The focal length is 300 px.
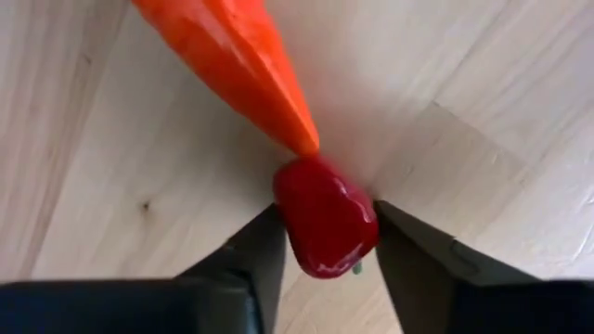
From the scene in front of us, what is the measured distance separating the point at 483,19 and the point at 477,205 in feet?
0.204

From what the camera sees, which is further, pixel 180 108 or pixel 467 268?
pixel 180 108

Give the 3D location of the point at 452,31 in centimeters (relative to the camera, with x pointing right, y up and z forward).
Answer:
(4.8, 4.2, 9.2)

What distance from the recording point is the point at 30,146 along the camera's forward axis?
109mm

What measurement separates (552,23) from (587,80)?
22mm

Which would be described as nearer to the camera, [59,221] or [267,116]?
[267,116]

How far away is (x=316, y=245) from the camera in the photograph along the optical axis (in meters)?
0.082

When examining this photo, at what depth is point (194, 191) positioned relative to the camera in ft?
0.368

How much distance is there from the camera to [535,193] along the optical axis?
10.6 centimetres

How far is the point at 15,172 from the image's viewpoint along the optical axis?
0.113 metres

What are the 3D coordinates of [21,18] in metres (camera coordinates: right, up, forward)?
(-0.088, 0.048, 0.096)

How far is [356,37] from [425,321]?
0.081 m

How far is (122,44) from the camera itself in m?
0.098

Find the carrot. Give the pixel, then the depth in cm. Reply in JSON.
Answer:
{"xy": [227, 57], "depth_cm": 6.9}

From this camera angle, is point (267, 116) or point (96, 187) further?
point (96, 187)

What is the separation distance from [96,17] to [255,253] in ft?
0.298

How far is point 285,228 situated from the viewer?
0.098 metres

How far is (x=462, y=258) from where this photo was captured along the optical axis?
0.065 meters
